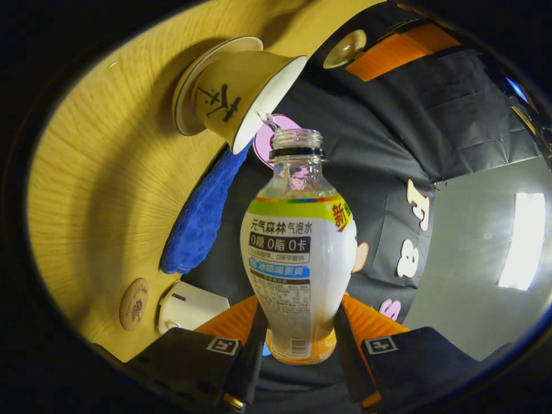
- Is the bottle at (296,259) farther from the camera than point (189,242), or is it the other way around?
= point (189,242)
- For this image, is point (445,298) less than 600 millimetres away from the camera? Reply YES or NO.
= NO.
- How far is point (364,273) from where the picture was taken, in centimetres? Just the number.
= 83.0
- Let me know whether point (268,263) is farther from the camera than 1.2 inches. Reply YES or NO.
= YES.
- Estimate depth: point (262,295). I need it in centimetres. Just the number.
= 8.8
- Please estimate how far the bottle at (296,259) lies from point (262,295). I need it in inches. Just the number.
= 1.5
